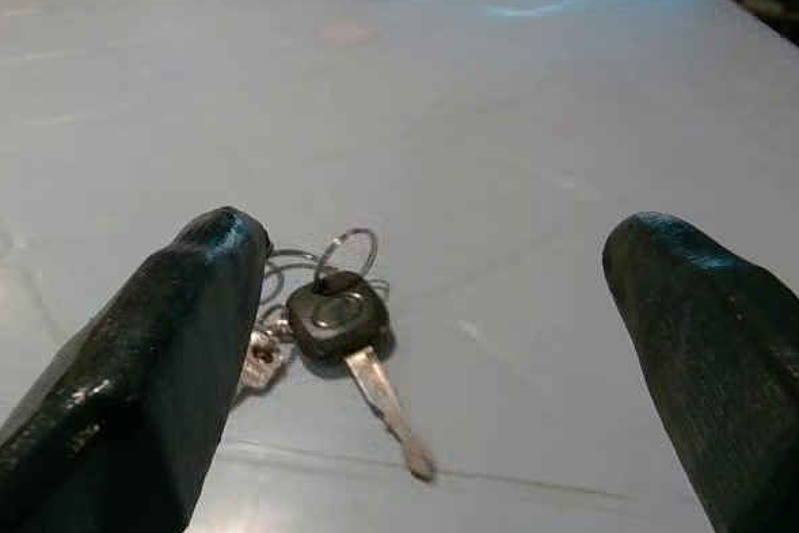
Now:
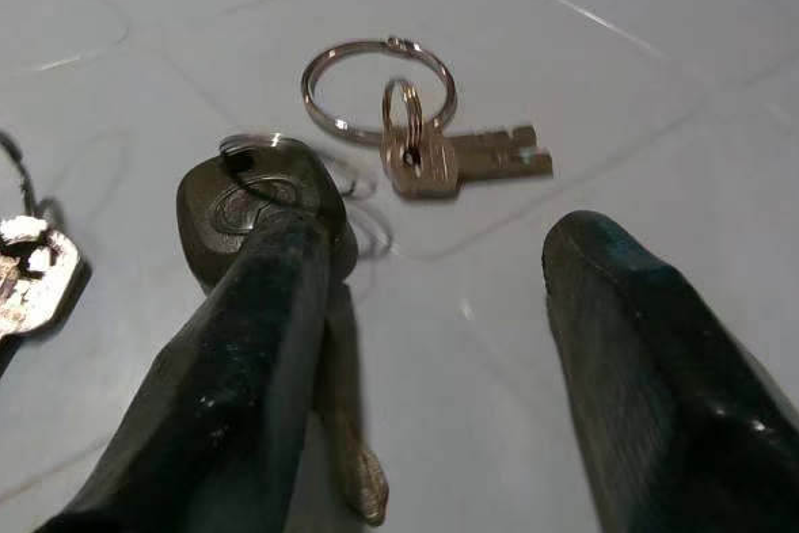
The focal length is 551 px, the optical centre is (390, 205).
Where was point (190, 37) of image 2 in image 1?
[308, 176]
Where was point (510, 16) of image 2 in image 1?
[492, 168]
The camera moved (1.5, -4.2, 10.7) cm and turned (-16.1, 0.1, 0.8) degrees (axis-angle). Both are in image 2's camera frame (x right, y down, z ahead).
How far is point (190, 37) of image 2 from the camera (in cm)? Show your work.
Match in image 1: (308, 176)
Lens distortion: small
Corrected for the turn = (308, 176) rotated by (16.1, -0.1, -0.8) degrees = (301, 15)
Disparity in x = 301 - 190 = 111 px
Pixels from centre = 301 - 390 = -89 px
Depth = (focal length * move right - pixels from centre * move ahead) / disparity = (551 * 1.5 - (-89) * 10.7) / 111 = (826.5 - (-952.3)) / 111 = 1778.8 / 111 = 16.0 cm
